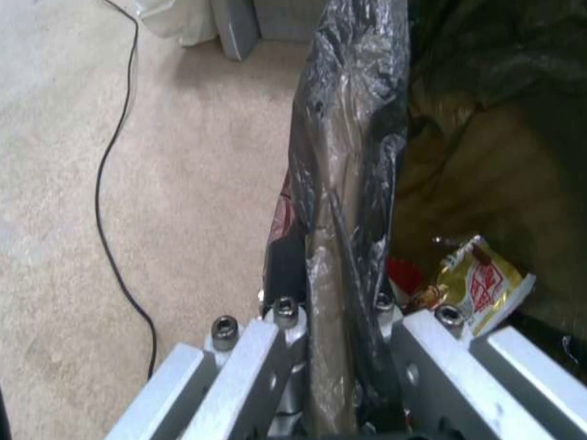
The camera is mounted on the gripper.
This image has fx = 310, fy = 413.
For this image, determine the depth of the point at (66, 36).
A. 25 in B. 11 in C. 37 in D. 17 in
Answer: C. 37 in
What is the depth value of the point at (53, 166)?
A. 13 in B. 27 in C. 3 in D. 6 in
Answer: B. 27 in
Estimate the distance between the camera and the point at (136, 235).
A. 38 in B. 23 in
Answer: B. 23 in
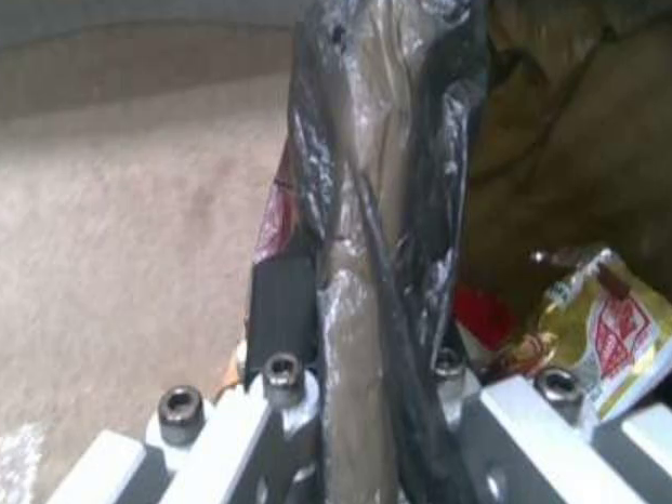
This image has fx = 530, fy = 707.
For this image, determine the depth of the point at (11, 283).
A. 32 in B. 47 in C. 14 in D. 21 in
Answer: D. 21 in
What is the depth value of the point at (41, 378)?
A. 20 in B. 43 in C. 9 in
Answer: A. 20 in
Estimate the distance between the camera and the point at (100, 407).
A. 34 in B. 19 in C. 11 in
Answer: B. 19 in
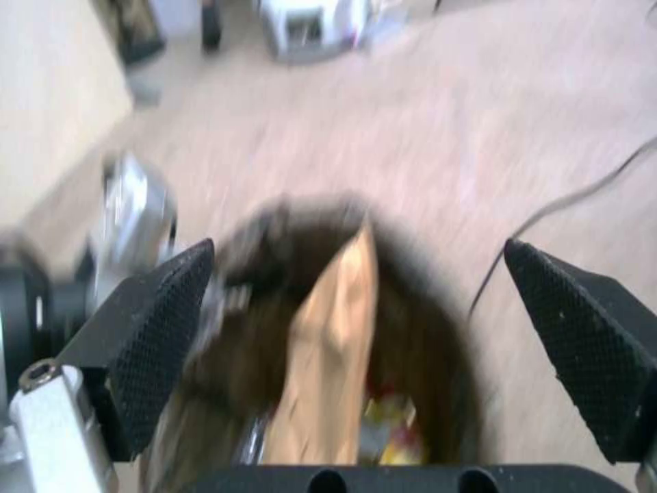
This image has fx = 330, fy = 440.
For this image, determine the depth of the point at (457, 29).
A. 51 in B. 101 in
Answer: A. 51 in
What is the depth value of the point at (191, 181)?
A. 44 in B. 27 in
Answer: A. 44 in
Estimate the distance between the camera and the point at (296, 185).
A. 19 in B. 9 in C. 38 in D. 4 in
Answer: C. 38 in
